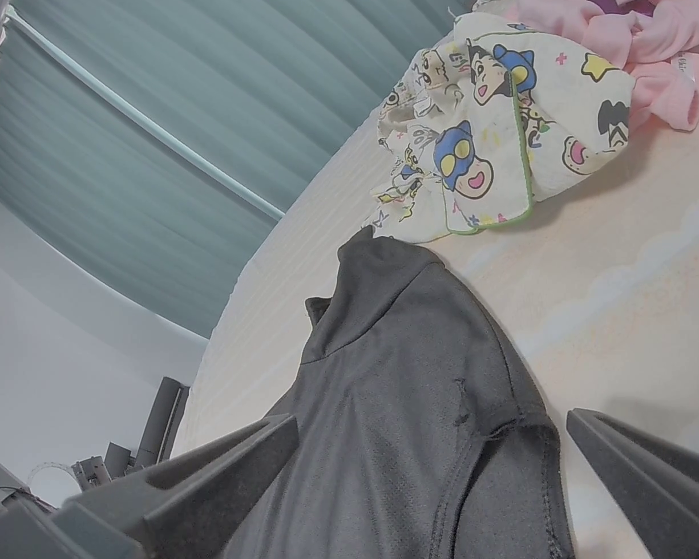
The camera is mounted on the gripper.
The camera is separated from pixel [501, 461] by 106 mm.
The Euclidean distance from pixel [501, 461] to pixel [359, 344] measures 149 mm.
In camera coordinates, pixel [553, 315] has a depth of 121 mm.
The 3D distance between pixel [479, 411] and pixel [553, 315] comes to 59 mm.
